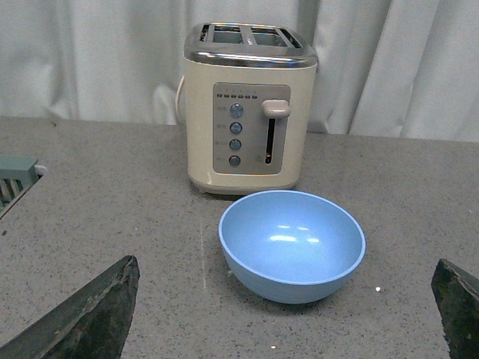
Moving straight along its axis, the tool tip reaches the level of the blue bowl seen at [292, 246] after 0.239 m.
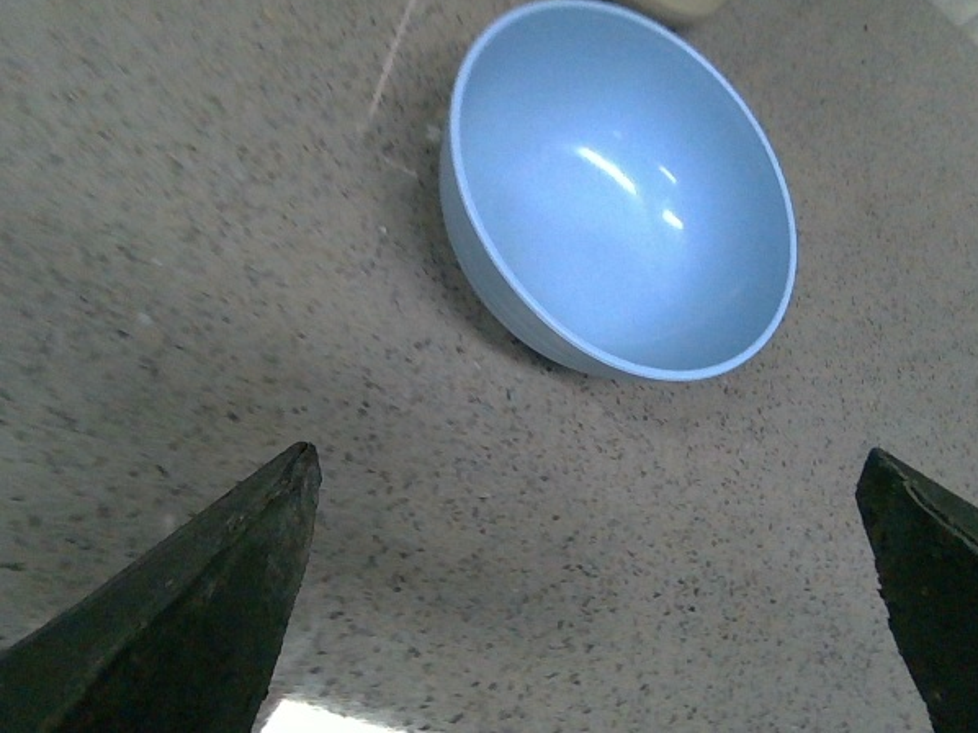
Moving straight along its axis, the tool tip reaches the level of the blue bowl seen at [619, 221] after 0.187 m.
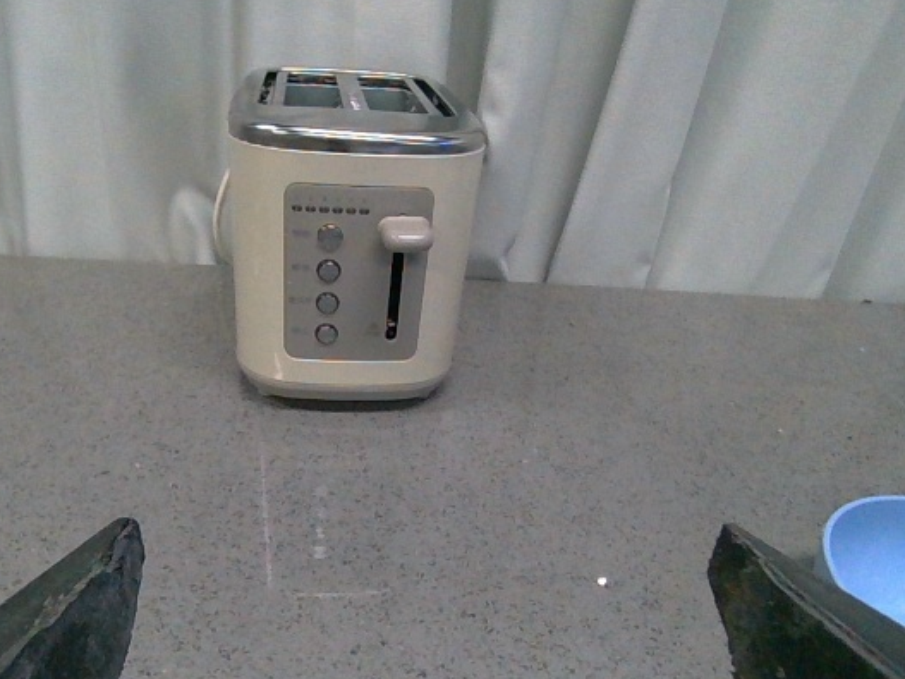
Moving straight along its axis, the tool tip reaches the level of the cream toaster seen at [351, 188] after 0.325 m.
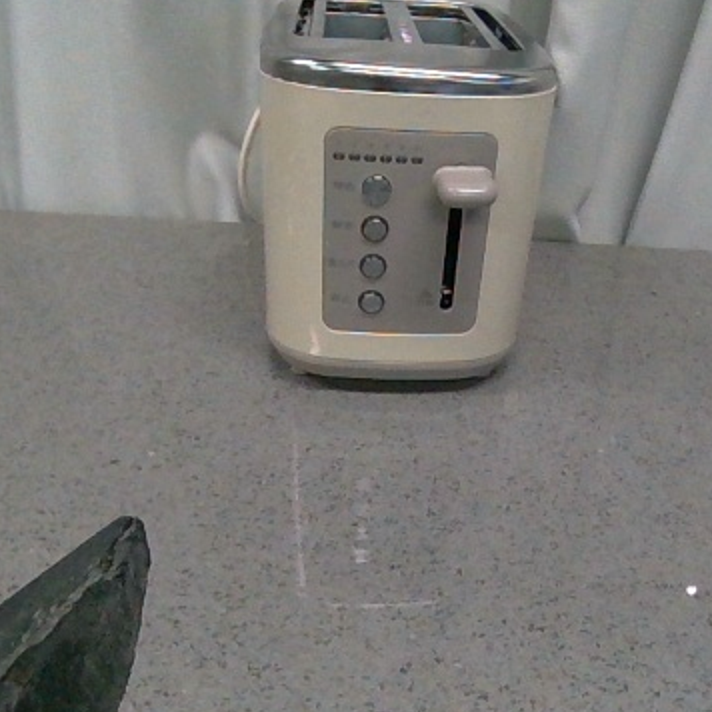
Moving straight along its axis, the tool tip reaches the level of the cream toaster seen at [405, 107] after 0.327 m.
